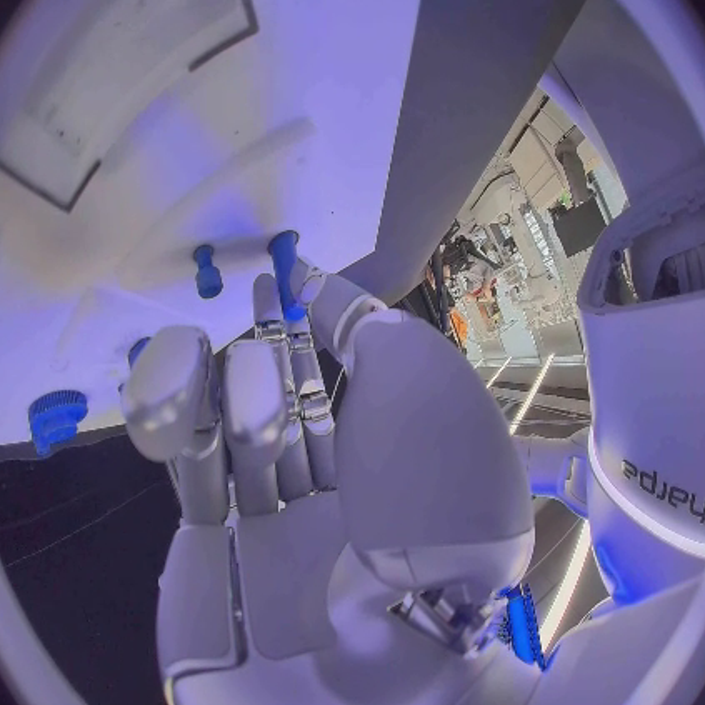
Input: Please compare the point at (252,132) and the small blue peg at (284,272) and say which is nearer to the camera.
Output: point at (252,132)
Input: Camera-to-point at (404,230) range (cm)? A rough figure will do.
Output: 24
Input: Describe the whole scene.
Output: A grey robotic hand reaches toward a pale surface, with its thumb and a finger at a blue peg. Other blue pieces are on or near the same surface, and a white robot part with dark lettering is on the right. Behind it, a bright, cluttered indoor area with equipment is visible.
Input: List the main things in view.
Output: A robotic hand, several blue pegs or knob-like parts, a pale panel, a white robot part with dark lettering, and a cluttered background area are in view.
Input: How far is the point at (337,269) from where the picture was taken (cm)? A rough figure will do.
Output: 23
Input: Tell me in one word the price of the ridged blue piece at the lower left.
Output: Unknown
Input: In this picture, how far from the camera is the point at (279,215) (cm)? A rough figure will do.
Output: 12
